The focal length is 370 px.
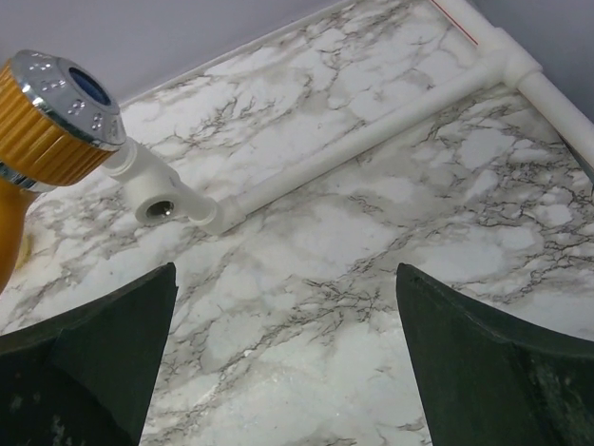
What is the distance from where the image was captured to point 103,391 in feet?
0.311

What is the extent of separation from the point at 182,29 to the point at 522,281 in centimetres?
50.7

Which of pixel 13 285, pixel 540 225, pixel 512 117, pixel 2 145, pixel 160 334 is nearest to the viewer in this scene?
pixel 160 334

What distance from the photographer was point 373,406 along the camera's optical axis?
33.4 cm

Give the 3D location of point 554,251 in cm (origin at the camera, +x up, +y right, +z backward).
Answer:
(-2.6, 23.9, -34.0)

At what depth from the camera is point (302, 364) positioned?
36.3 centimetres

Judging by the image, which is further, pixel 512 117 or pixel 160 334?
pixel 512 117

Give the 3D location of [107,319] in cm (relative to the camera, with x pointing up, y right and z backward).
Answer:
(-2.5, -5.0, -9.8)

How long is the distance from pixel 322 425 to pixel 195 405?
0.132m

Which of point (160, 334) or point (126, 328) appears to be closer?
point (126, 328)

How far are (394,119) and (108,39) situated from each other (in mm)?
382

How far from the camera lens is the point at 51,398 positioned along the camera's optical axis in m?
0.076

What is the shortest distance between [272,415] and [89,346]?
0.307 metres

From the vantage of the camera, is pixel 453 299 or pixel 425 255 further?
pixel 425 255

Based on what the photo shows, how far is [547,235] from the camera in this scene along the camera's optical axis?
0.346m

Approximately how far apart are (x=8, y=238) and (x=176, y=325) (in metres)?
0.238

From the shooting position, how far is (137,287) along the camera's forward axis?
11.8cm

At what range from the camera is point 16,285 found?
19.20 inches

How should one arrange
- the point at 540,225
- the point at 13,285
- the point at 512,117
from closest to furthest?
the point at 540,225, the point at 512,117, the point at 13,285

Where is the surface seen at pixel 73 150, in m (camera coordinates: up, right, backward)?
(0.036, -0.110, -0.183)

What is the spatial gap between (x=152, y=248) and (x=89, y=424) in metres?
0.386

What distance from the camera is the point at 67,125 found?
6.88 inches

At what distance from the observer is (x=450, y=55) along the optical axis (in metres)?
0.441
